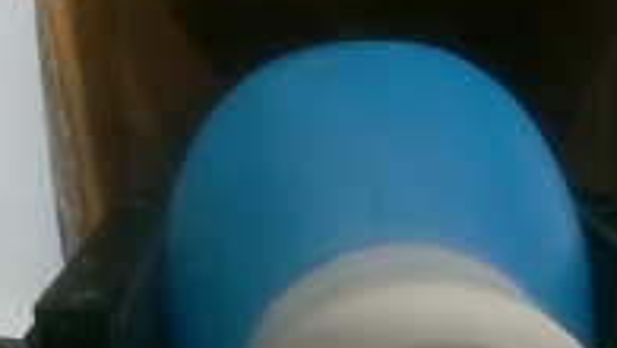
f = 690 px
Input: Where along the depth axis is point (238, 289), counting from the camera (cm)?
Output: That's 7.8 cm.
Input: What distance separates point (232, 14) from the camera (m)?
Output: That's 0.244 m.
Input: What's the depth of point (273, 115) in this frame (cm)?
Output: Maybe 8.9 cm.
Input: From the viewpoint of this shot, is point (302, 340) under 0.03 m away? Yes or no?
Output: No.
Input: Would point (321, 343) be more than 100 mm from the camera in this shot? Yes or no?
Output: No.
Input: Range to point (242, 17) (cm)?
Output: Estimated at 24.7 cm.
